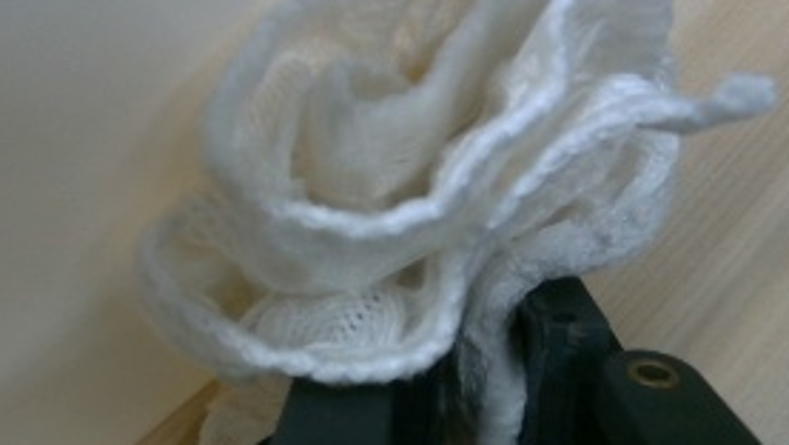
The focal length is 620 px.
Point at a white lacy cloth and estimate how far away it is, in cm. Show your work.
Location: (448, 115)
Edge pixels: (221, 79), (641, 242)
Span in the image = √((641 − 221)² + (242 − 79)²) = 451 px
True span ≈ 6.4 cm
Distance = focal length × true span ÷ span in the image = 620 × 6.4 ÷ 451 = 8.8 cm
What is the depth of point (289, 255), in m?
0.083
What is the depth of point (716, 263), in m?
0.144
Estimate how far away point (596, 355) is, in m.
0.075
